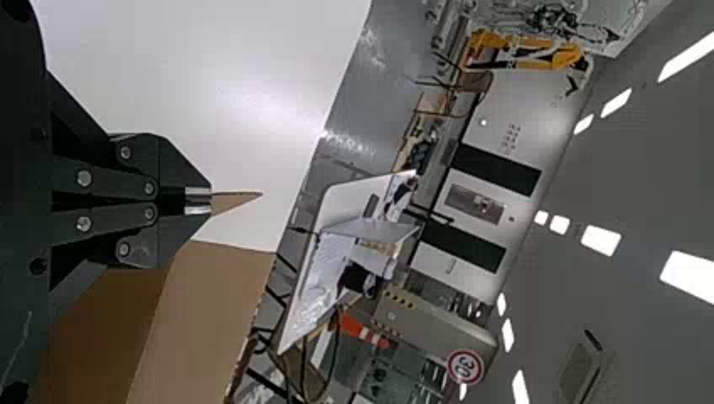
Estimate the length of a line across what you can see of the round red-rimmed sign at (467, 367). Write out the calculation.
Actual size ≈ 43.0 cm
Edge pixels: (448, 367), (484, 367)
Size in pixels = 484 - 448 = 36 px
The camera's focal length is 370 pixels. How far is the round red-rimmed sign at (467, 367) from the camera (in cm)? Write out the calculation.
Distance = focal length × actual size / size in pixels = 370 × 43.0 / 36 = 441.9 cm
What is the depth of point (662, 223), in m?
3.39
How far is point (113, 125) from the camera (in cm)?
29.6
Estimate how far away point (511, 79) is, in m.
9.49
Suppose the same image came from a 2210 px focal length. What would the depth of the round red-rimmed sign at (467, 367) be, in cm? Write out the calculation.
Distance = focal length × actual size / size in pixels = 2210 × 43.0 / 36 = 2639.7 cm
